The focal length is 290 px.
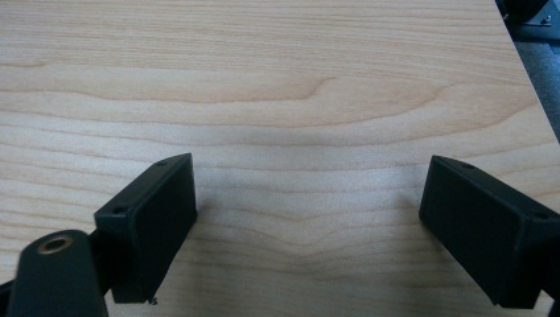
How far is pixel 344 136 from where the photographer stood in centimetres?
14.6

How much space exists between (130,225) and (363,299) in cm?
9.6

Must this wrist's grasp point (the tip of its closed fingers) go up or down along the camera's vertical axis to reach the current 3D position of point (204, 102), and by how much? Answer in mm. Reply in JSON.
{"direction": "up", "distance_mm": 39}

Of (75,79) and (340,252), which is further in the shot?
(75,79)

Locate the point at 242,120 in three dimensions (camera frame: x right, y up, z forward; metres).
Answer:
(-0.019, 0.020, 0.150)

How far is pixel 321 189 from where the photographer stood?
0.443 feet

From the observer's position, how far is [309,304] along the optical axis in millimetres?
117

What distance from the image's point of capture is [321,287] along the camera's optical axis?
0.119 m

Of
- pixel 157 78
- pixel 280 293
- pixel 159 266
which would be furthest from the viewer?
pixel 157 78

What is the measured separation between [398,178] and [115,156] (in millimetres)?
139

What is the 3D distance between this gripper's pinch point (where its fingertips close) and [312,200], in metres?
0.024

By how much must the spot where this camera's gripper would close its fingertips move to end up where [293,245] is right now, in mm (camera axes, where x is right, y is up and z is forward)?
(-2, -29, 13)

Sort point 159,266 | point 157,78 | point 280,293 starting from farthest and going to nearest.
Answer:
point 157,78 → point 280,293 → point 159,266

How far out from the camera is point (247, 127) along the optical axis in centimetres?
14.8

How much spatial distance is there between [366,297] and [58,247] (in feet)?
0.353

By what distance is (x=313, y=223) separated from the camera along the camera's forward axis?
0.129 m

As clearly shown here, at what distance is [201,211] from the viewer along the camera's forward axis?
5.18 inches

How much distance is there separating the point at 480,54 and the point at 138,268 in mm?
201

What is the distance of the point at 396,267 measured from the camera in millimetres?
122

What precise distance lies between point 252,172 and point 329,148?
0.130 feet

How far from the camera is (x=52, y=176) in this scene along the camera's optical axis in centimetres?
13.8

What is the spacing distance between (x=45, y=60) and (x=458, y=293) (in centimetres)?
24.6

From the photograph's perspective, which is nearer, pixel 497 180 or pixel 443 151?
pixel 497 180

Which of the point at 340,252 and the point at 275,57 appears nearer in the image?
the point at 340,252

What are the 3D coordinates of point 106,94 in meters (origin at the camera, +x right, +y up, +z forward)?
(-0.095, 0.036, 0.157)

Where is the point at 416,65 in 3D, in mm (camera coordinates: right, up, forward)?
(79, 54, 164)

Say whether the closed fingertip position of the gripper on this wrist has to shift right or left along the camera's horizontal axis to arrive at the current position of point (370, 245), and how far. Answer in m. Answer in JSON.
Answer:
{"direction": "right", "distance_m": 0.031}
